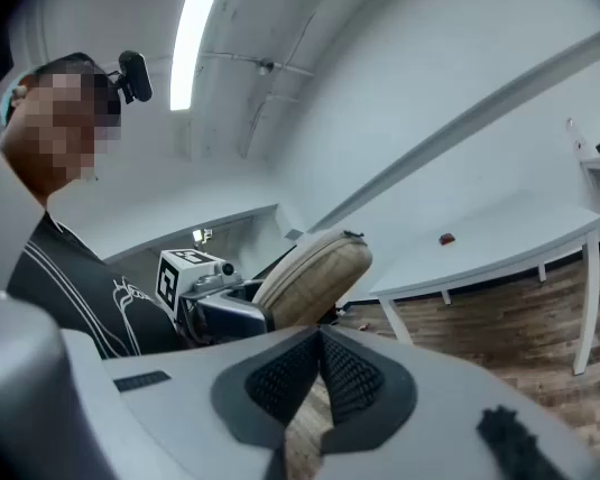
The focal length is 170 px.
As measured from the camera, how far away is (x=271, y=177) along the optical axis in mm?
2805

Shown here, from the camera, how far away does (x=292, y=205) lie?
272.8 cm

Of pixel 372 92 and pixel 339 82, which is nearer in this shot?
pixel 372 92

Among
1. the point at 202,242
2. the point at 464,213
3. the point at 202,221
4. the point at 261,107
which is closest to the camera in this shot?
the point at 464,213

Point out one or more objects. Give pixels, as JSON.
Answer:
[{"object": "zippered case", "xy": [314, 273]}]

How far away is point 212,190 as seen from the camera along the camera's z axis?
7.741 feet

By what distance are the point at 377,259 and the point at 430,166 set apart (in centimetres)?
118.7

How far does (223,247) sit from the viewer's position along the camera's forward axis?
579.8 cm

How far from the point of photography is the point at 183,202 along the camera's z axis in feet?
7.078

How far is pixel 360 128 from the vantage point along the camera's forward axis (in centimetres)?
140.7

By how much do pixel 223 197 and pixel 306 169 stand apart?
1.274 meters

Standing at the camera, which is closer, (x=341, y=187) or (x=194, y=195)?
(x=341, y=187)

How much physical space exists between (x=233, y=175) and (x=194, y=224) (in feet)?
3.192

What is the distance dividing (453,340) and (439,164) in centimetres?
143.5

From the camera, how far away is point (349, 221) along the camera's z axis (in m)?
2.101

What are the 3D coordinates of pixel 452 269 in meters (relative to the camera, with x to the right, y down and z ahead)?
(0.576, 0.116, 0.492)

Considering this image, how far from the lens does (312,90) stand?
1.663 m

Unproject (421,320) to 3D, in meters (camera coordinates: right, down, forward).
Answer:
(1.158, 0.794, 1.312)
